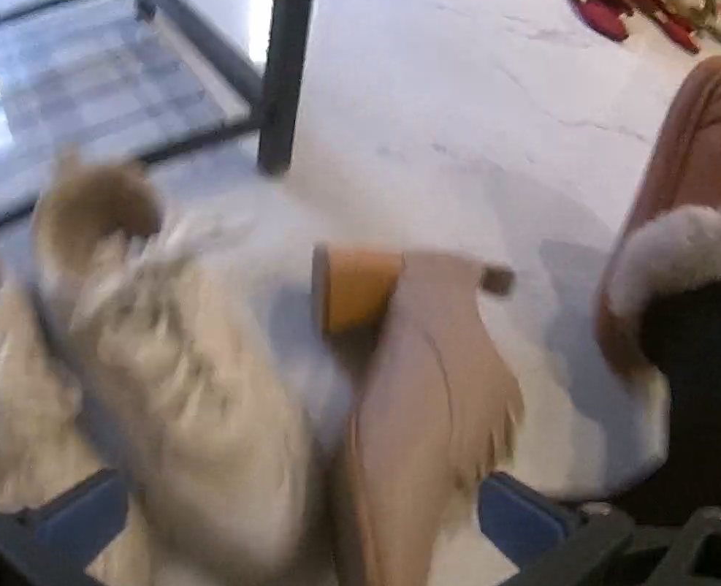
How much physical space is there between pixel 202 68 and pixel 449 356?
1.230 ft

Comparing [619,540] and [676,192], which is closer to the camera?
[619,540]

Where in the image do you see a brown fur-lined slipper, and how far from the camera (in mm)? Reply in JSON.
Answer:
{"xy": [702, 201], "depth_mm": 311}

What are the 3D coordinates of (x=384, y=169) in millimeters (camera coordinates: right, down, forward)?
(21, -101, 438)

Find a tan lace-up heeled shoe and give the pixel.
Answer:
(424, 405)

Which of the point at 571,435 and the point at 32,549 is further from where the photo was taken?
the point at 571,435

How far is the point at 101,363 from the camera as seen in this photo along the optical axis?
206mm

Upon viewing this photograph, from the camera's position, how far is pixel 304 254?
1.222ft

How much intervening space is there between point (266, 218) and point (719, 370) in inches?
12.88

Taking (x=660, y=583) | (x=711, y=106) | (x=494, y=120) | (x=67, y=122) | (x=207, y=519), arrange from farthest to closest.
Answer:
(x=494, y=120)
(x=67, y=122)
(x=711, y=106)
(x=207, y=519)
(x=660, y=583)

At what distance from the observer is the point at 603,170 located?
522 millimetres

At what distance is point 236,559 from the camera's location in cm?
21.3

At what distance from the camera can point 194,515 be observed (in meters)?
0.207

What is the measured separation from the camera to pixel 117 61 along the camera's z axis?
1.522 ft

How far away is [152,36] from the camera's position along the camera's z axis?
496 millimetres

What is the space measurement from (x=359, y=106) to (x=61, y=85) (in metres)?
0.285

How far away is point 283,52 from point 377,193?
0.146m

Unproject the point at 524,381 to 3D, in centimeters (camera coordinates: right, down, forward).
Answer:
(11.3, 5.8, 35.5)

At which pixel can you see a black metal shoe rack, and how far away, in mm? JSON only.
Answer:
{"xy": [289, 18], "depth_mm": 288}

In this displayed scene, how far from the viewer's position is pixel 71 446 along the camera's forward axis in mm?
210
